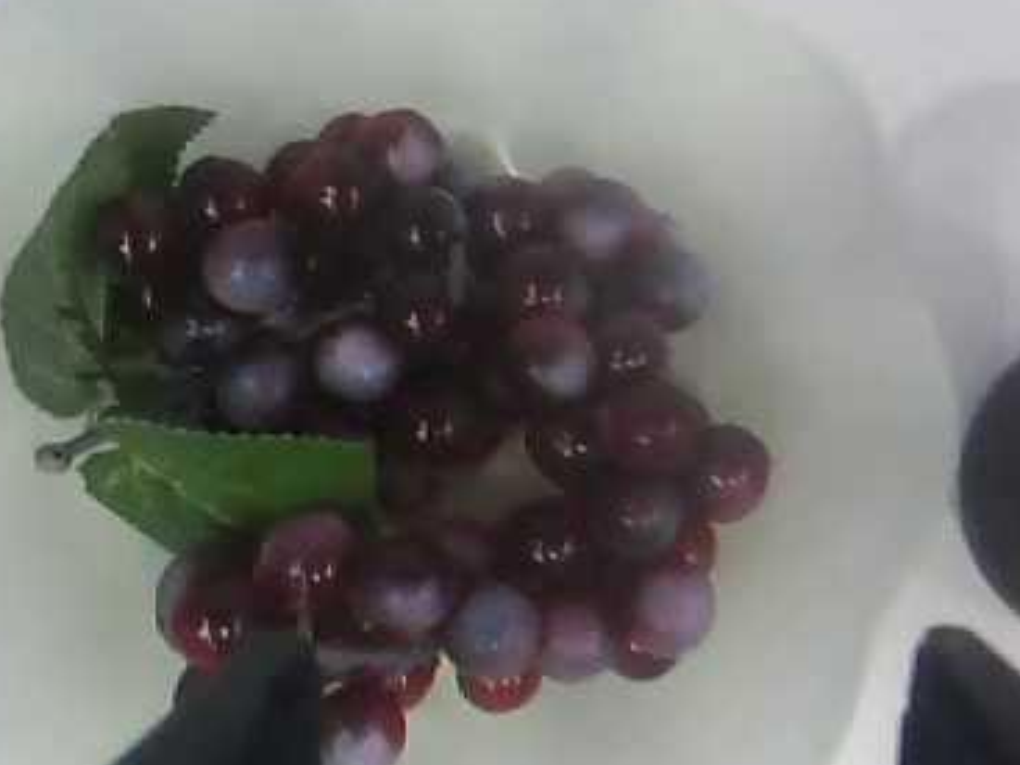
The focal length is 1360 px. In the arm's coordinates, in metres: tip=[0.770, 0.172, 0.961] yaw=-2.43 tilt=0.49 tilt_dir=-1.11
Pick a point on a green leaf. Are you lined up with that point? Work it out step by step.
Green leaf: pixel (182, 485)
Going straight down, the gripper lands at: (509, 609)
Offset right in the image ~ -0.059 m
Offset up in the image ~ 0.022 m
Image right, in the arm's axes = (cos(yaw), sin(yaw)) = (cos(-2.43), sin(-2.43)) = (-0.757, -0.653)
Image up, in the arm's axes = (-sin(yaw), cos(yaw)) = (0.653, -0.757)
Move = offset right * image right + offset up * image up = -0.059 * (-0.757, -0.653) + 0.022 * (0.653, -0.757) = (0.059, 0.022) m
New position = tip + move = (0.770, 0.172) + (0.059, 0.022) = (0.829, 0.194) m
Distance to move = sqrt(0.059**2 + 0.022**2) = 0.063 m
Lined up (within 0.02 m)? 0.063 >= 0.02, so no
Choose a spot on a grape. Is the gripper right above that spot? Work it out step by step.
Grape: pixel (248, 271)
Going straight down, the gripper lands at: (509, 609)
Offset right in the image ~ -0.049 m
Offset up in the image ~ 0.062 m
Image right, in the arm's axes = (cos(yaw), sin(yaw)) = (cos(-2.43), sin(-2.43)) = (-0.757, -0.653)
Image up, in the arm's axes = (-sin(yaw), cos(yaw)) = (0.653, -0.757)
Move = offset right * image right + offset up * image up = -0.049 * (-0.757, -0.653) + 0.062 * (0.653, -0.757) = (0.078, -0.015) m
New position = tip + move = (0.770, 0.172) + (0.078, -0.015) = (0.848, 0.157) m
Distance to move = sqrt(0.078**2 + (-0.015)**2) = 0.079 m
Lined up (within 0.02 m)? 0.079 >= 0.02, so no
